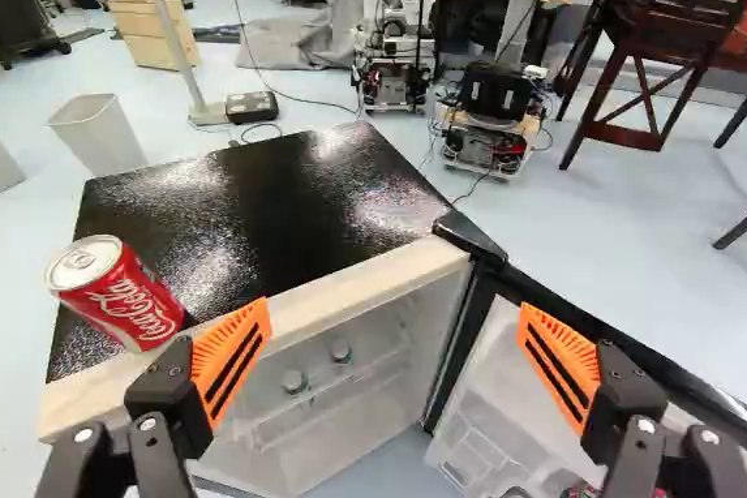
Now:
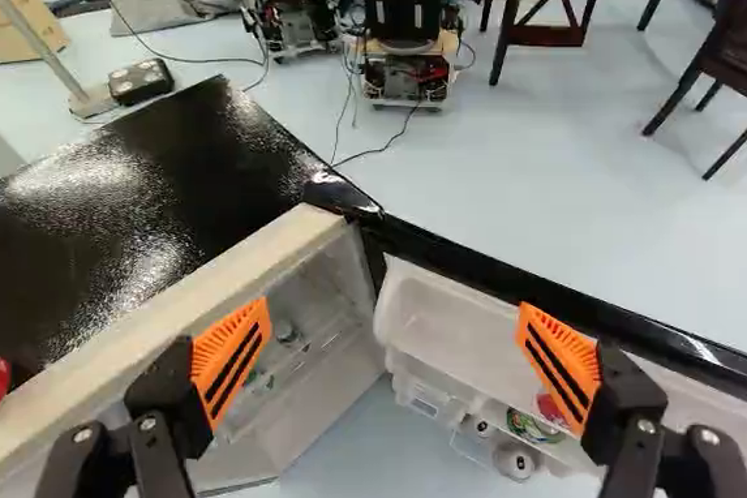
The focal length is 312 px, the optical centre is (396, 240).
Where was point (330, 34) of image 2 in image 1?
[419, 99]
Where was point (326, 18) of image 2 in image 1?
[419, 87]
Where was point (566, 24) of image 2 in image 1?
[646, 129]
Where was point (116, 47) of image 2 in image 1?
[238, 75]
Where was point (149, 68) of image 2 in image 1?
[262, 98]
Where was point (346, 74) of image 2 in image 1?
[429, 135]
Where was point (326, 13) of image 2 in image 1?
[420, 83]
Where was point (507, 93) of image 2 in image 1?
[575, 179]
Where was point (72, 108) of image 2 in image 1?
[191, 115]
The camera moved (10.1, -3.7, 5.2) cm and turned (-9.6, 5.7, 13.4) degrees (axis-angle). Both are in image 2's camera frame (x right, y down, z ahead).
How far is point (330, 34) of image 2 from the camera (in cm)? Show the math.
Same point in image 1: (419, 99)
Lens distortion: small
Corrected for the turn = (419, 99) rotated by (9.6, -5.7, -13.4) degrees = (346, 32)
Parallax in x = 346 - 330 = 16 px
Pixels from centre = 346 - 396 = -50 px
Depth = (focal length × move right - pixels from centre × move ahead) / parallax = (312 × 10.1 - (-50) × 5.2) / 16 = (3151.2 - (-260)) / 16 = 3411.2 / 16 = 213.2 cm
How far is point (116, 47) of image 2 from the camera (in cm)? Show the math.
Same point in image 1: (238, 75)
Lens distortion: too large to triangulate
Depth by eye ≈ 239.3 cm
